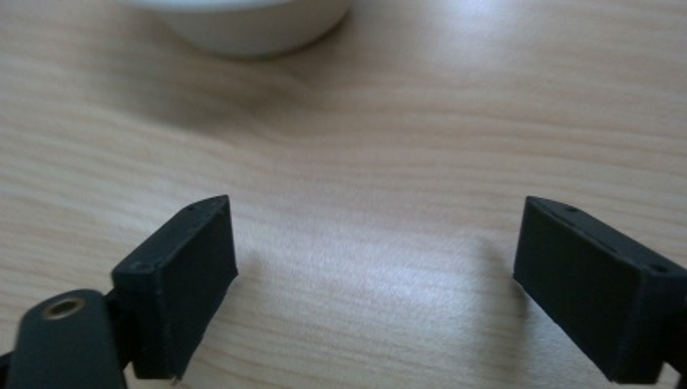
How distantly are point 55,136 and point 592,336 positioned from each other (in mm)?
177

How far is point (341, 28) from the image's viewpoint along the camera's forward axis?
16.0 cm

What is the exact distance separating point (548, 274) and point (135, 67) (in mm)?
170

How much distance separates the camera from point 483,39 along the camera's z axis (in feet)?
0.51

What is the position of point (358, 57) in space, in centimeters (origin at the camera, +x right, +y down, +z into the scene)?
(0.7, -5.8, 15.0)

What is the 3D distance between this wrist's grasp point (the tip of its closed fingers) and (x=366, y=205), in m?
0.005

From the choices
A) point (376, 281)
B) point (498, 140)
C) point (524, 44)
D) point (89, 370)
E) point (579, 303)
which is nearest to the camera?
point (89, 370)

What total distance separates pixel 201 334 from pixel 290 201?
0.174 feet

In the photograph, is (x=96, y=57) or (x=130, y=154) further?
(x=96, y=57)

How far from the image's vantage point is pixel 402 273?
106 mm

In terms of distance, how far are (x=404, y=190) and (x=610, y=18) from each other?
0.14 metres

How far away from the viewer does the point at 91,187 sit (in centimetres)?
12.2

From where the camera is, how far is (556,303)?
0.08 metres

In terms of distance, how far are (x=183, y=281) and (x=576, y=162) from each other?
0.13 meters

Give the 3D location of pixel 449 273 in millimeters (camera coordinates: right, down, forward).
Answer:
(32, 24, 105)

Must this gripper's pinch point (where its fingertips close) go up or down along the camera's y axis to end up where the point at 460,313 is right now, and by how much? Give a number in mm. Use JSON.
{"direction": "down", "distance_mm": 27}

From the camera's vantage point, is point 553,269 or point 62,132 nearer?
point 553,269

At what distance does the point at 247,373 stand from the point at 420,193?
75 millimetres

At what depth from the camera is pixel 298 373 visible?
9.3 cm

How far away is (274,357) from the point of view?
0.314 ft

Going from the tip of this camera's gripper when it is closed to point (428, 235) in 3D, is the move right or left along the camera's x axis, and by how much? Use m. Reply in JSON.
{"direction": "right", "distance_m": 0.018}

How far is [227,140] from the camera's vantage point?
13.1 cm

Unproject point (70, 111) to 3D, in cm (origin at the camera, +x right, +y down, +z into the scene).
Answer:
(-10.8, -3.3, 13.9)

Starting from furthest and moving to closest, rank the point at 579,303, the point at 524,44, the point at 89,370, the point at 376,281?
the point at 524,44 → the point at 376,281 → the point at 579,303 → the point at 89,370

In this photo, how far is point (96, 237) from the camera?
11.3 centimetres

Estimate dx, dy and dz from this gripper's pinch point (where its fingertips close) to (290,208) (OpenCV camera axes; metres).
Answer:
(-0.026, -0.002, 0.004)

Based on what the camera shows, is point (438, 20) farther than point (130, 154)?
Yes
